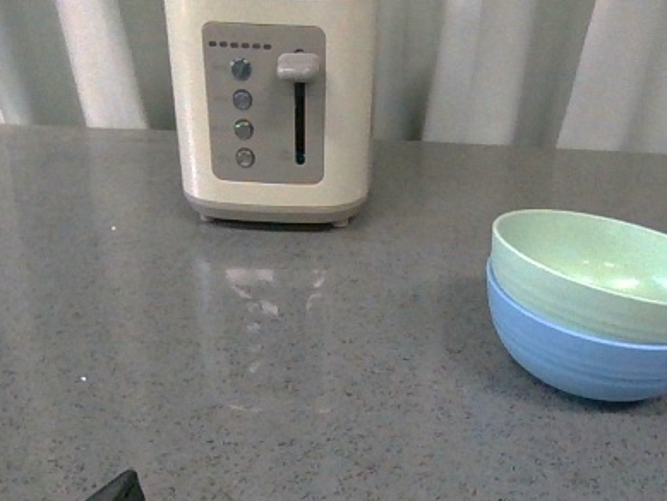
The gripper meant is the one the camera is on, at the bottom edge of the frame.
<question>Should the TCP slide left or right to align with the toaster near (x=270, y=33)?</question>
<answer>left</answer>
<question>Would the gripper still be short of the toaster after advancing 66 cm in the direction it points?</question>
<answer>nope</answer>
<question>According to the camera on the gripper, do we move up or down to point at the toaster?</question>
<answer>up</answer>
